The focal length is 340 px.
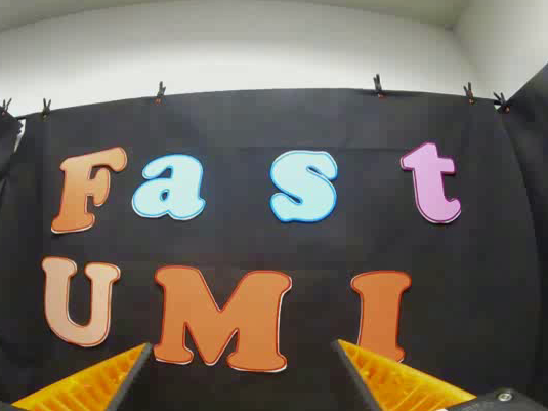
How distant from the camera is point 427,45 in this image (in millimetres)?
2086

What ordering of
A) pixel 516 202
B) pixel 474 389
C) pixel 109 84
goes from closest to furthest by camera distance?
pixel 474 389 < pixel 516 202 < pixel 109 84

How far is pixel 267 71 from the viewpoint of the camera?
1852 millimetres

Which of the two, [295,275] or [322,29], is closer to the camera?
[295,275]

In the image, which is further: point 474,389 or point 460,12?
point 460,12

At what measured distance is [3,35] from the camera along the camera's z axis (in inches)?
81.51

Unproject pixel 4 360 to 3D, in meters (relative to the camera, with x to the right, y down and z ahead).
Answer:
(-0.970, 0.659, 0.802)

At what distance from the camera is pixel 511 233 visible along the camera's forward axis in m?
0.958

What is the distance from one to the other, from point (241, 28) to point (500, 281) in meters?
2.227

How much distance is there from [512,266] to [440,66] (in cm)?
179.9

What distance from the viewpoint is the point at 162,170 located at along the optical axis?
1077 mm

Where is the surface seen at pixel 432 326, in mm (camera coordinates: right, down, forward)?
(468, 394, 839)

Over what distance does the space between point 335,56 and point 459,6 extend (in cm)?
144.1

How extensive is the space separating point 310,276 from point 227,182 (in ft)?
1.371

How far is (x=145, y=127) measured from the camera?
1.179m

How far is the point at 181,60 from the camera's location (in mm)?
1864

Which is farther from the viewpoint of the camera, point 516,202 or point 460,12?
point 460,12

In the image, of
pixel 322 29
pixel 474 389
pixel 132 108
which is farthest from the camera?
pixel 322 29

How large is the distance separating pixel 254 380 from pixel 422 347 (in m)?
0.482

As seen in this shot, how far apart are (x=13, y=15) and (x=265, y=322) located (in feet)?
11.271

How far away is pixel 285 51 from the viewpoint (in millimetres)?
1930

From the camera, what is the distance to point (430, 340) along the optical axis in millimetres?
820

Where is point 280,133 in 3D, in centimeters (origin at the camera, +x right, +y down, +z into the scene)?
(2.4, -28.4, 113.5)
